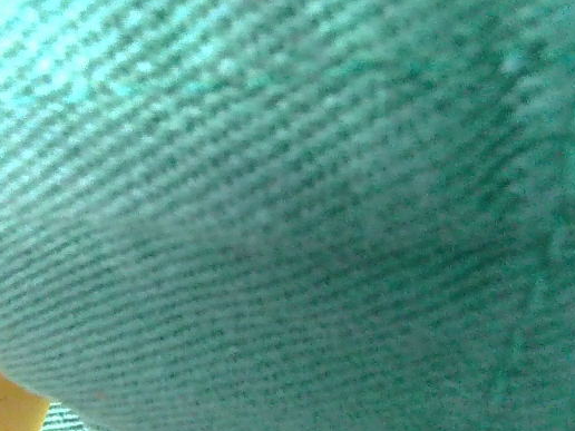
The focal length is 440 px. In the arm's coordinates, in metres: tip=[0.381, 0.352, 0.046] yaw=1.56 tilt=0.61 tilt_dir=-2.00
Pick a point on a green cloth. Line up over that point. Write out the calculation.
Green cloth: pixel (269, 176)
Going straight down, the gripper lands at: (270, 346)
Offset right in the picture: about 0.016 m
Offset up in the picture: about 0.043 m
Picture right, in the arm's axes = (cos(yaw), sin(yaw)) = (cos(1.56), sin(1.56)) = (0.011, 1.000)
Picture up, in the arm's axes = (-sin(yaw), cos(yaw)) = (-1.000, 0.011)
Move = offset right * picture right + offset up * picture up = 0.016 * (0.011, 1.000) + 0.043 * (-1.000, 0.011) = (-0.043, 0.016) m
Goal = tip + move = (0.381, 0.352) + (-0.043, 0.016) = (0.338, 0.368) m
Length of the move = sqrt((-0.043)^2 + 0.016^2) = 0.046 m
Lined up already (within 0.02 m)? 0.046 >= 0.02, so no
